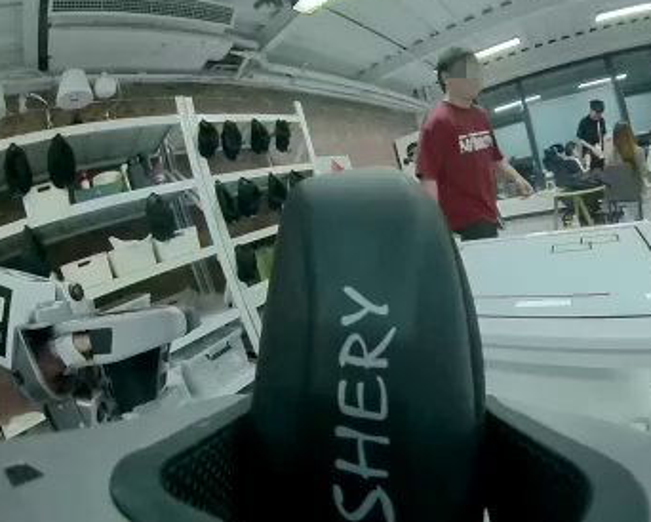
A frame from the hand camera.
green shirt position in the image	not in view
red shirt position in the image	[461, 164]
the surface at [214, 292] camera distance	231cm
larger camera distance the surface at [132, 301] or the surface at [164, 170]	the surface at [164, 170]
